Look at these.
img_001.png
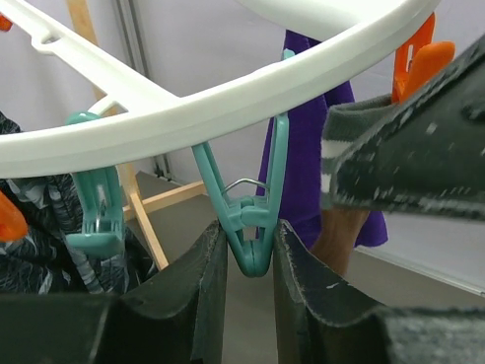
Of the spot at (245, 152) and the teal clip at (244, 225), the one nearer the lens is the teal clip at (244, 225).
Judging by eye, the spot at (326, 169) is 99 millimeters from the camera.
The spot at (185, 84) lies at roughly 687 millimeters from the camera.
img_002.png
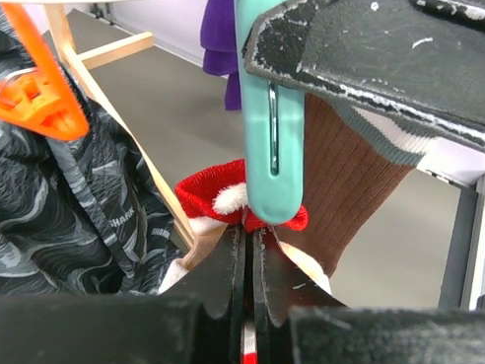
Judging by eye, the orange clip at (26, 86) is 119 millimeters from the camera.
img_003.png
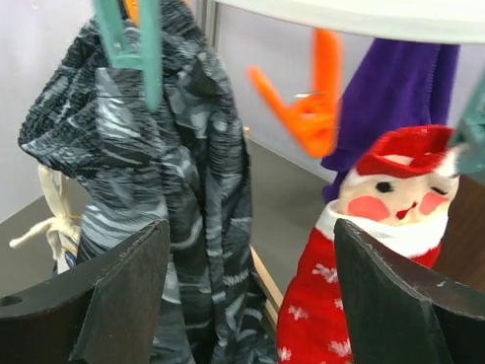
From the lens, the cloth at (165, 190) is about 205 millimeters away.
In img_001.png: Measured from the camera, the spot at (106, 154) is 107 millimeters away.
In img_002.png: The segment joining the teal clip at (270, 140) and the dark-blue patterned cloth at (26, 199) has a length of 177 millimeters.
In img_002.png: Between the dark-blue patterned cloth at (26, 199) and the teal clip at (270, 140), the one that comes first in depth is the teal clip.
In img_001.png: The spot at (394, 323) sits 35 millimeters from the camera.
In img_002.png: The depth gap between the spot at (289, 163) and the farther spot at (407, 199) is 478 millimeters.
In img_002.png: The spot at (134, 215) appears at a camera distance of 316 millimeters.
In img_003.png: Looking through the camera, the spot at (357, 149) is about 444 millimeters away.
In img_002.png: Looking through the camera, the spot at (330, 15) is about 79 millimeters away.
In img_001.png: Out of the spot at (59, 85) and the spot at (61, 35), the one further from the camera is the spot at (59, 85).
